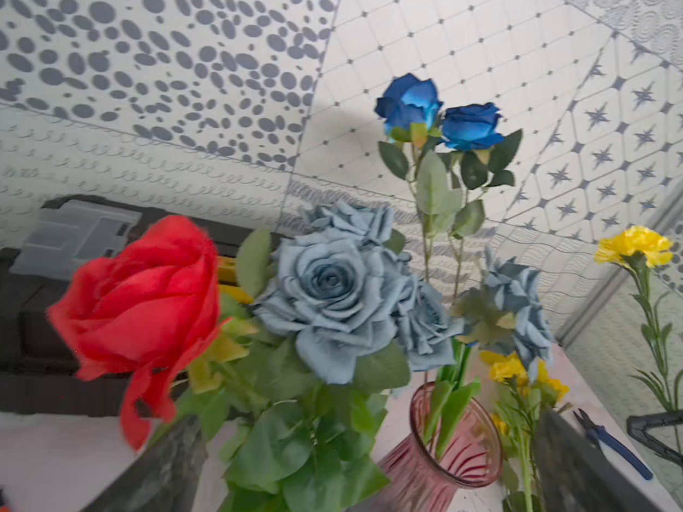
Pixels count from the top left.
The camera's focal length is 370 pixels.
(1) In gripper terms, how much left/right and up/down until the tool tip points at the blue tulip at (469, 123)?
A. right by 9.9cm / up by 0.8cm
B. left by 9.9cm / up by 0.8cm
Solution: A
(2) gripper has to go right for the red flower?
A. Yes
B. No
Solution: B
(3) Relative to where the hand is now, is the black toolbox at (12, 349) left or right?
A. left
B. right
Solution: A
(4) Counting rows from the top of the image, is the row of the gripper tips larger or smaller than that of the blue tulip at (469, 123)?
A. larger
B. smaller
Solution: A
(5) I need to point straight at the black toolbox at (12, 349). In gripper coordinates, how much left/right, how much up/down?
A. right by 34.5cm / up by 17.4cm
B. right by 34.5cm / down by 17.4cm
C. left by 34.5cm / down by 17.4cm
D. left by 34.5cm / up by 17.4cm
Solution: C
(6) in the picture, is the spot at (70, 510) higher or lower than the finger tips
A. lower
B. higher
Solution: A
